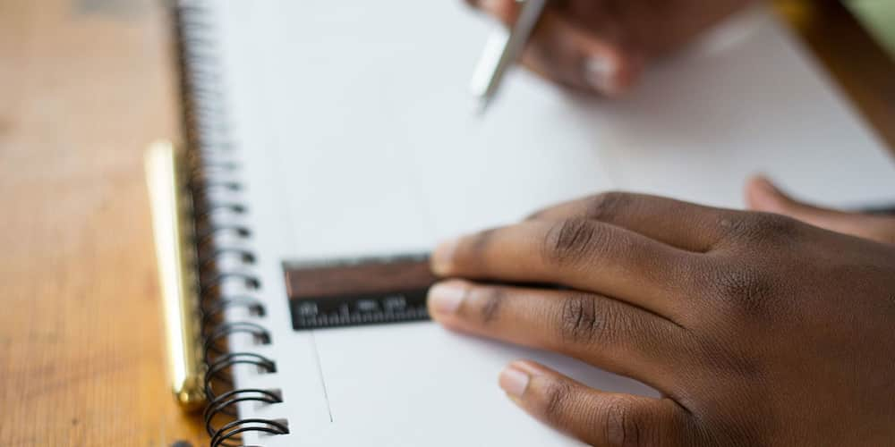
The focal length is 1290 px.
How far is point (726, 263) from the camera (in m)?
0.40
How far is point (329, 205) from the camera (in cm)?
47.2
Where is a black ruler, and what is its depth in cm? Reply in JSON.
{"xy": [359, 290], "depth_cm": 44.0}
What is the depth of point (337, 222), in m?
0.47
